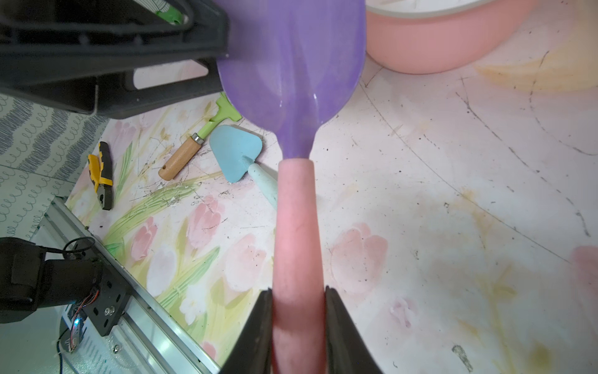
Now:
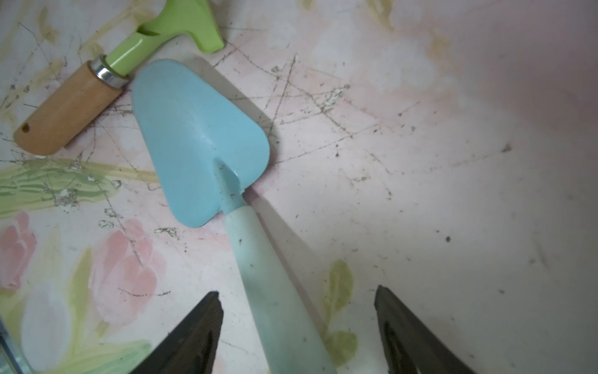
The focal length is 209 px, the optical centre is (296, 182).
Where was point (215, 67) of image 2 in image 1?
[239, 125]
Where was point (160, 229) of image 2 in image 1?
[220, 193]
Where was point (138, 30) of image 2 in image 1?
[209, 120]
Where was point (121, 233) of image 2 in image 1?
[202, 203]
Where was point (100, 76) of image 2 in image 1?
[195, 139]
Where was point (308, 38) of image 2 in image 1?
hidden
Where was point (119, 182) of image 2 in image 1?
[200, 182]
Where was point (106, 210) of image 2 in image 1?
[195, 197]
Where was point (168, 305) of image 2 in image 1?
[227, 224]
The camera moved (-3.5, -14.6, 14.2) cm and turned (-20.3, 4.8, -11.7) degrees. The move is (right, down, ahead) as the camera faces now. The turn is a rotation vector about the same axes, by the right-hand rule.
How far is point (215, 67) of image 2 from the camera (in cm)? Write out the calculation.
Same point in image 1: (239, 125)
Lens distortion: small, but non-square pixels can throw off triangulation
Depth by eye ≈ 13.4 cm
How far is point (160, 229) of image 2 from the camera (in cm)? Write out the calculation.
Same point in image 1: (220, 193)
Lens distortion: small
Corrected for the turn = (220, 193) rotated by (20.3, -4.8, 11.7) degrees = (201, 97)
Parallax in y = 97 − 229 = -132 px
Pixels from centre = 97 − 182 = -85 px
Depth = (focal length × move down − pixels from centre × move ahead) / parallax = (209 × (-14.6) − (-85) × 14.2) / (-132) = (-3051.4 − (-1207)) / (-132) = -1844.4 / (-132) = 14.0 cm
